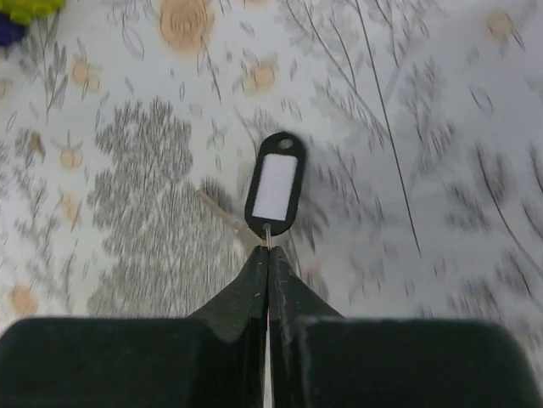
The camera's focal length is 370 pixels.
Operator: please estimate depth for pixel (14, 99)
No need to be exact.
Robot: 21 cm.
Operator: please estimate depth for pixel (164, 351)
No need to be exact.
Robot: 3 cm.
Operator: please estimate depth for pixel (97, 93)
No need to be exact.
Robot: 20 cm.
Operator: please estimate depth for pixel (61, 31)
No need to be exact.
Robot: 20 cm.
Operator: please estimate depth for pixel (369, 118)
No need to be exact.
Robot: 16 cm.
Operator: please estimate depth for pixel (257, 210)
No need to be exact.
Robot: 16 cm.
